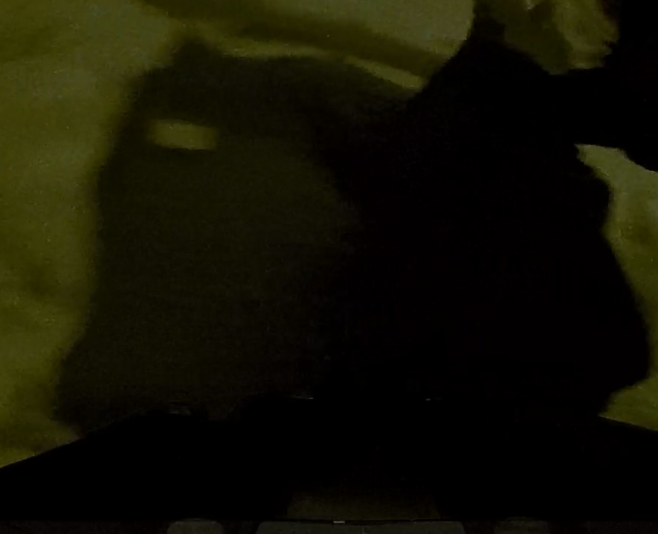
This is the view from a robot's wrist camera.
For this image, determine the depth of pixel (581, 21). No need to be exact.
Answer: Approximately 20 inches.
For this image, determine the depth of pixel (201, 111). No need to be exact.
Answer: Approximately 10 inches.
For this image, determine the depth of pixel (137, 356). No need to be exact.
Answer: Approximately 8 inches.
For this image, determine the depth of pixel (308, 63). No need to be exact.
Answer: Approximately 11 inches.
For this image, determine the depth of pixel (261, 316). No need to be exact.
Answer: Approximately 9 inches.
For this image, determine the depth of pixel (646, 287). No need to be exact.
Answer: Approximately 13 inches.
How far back from the lens is pixel (24, 439)? No need to be exact.
Answer: Approximately 7 inches.
